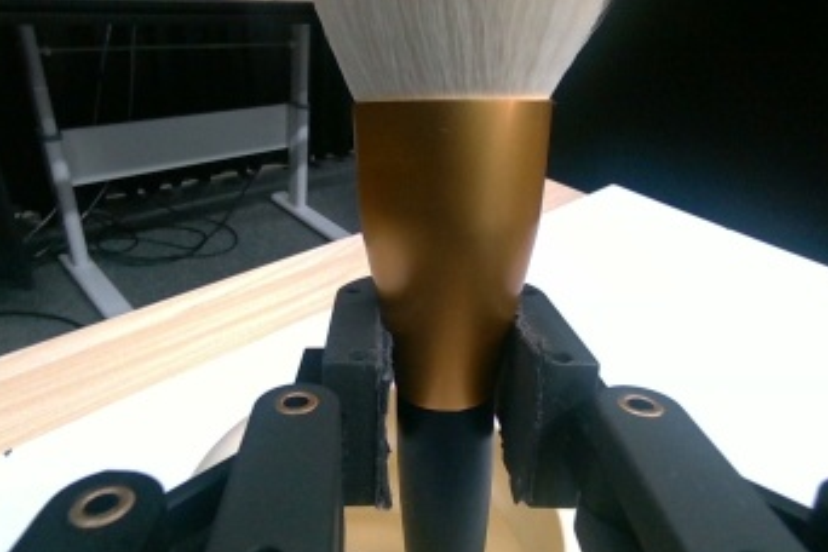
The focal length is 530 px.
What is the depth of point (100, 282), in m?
1.492
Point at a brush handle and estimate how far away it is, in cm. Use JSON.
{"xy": [444, 439], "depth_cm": 9.3}
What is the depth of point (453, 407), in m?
0.091
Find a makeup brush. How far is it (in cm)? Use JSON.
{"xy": [456, 64], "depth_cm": 6.7}
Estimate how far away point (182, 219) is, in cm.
188.0
